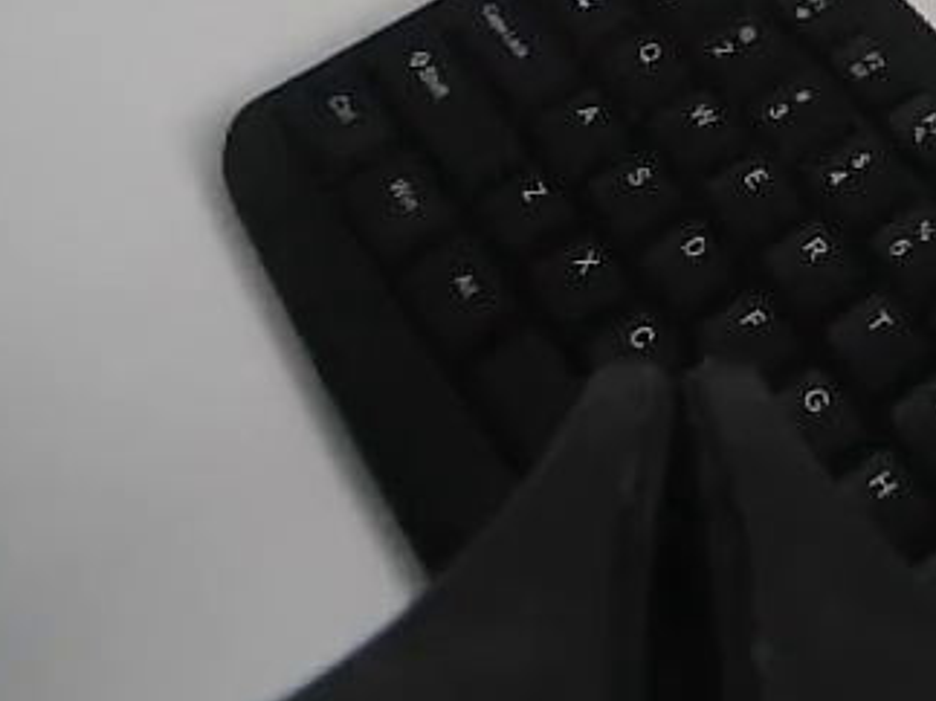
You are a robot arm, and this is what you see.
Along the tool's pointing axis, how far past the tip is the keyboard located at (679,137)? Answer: 17.3 centimeters
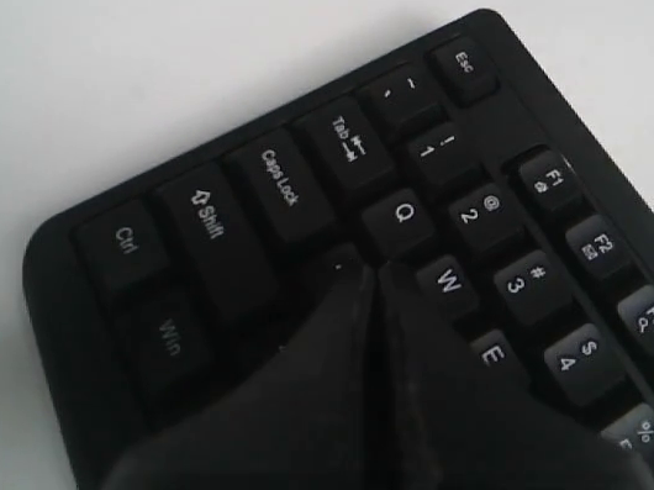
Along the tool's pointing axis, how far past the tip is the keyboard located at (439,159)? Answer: 4.2 centimeters
